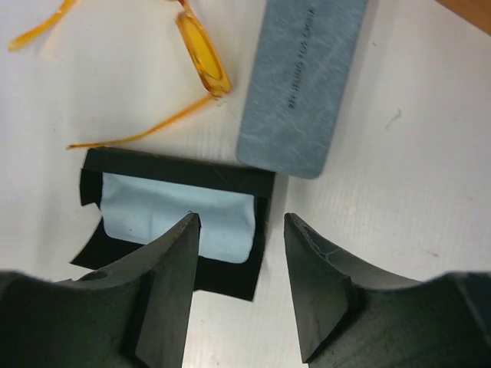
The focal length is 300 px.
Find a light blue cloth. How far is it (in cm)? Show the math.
Position in the image: (140, 208)
Opposite edges: (101, 207), (254, 230)
Span in the image = √((254 - 101)² + (230 - 207)²) = 155 px
Actual span ≈ 14.1 cm
Distance from the camera = focal length × actual span / span in the image = 300 × 14.1 / 155 = 27.3 cm
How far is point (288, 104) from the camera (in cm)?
20.9
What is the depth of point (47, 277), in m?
0.307
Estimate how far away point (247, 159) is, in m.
0.219
